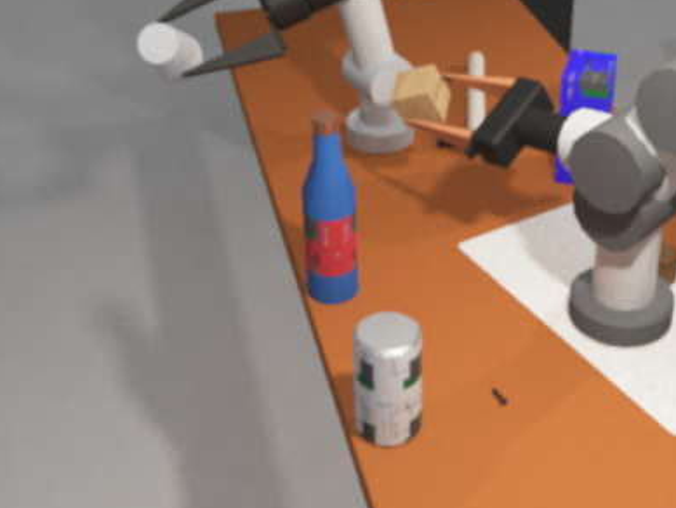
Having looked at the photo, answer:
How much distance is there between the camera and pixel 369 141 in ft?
5.393

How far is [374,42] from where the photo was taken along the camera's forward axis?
5.148ft

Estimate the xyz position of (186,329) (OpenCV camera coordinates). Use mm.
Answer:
(-293, 146, 2347)

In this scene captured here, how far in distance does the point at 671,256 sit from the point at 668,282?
3.2 centimetres

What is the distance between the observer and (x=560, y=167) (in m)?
1.563

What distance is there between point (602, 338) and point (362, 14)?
54.3 centimetres

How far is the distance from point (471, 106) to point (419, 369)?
0.663 metres

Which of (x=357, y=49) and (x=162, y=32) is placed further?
(x=357, y=49)

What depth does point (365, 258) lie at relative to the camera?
145.1cm

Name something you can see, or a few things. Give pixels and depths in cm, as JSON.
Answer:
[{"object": "block", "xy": [421, 94], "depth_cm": 138.5}, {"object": "can", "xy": [388, 378], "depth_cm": 112.9}, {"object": "bottle", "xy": [329, 216], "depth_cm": 130.8}]

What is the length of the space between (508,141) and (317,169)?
0.212 m

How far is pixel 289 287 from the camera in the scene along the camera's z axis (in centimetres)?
244.5

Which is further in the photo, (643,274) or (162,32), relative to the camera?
(162,32)

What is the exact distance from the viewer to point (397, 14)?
6.747ft

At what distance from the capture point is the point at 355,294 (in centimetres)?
138.8

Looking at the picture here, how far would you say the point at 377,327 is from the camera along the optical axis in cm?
114.3

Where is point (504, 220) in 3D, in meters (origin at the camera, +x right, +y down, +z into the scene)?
(0.214, -0.043, 1.508)
